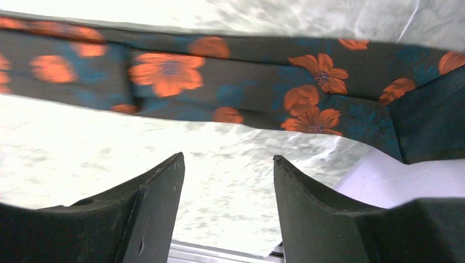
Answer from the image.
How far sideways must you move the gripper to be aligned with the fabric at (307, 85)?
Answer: Right: 5.2 centimeters.
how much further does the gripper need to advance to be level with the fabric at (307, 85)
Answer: Approx. 4.2 centimeters.
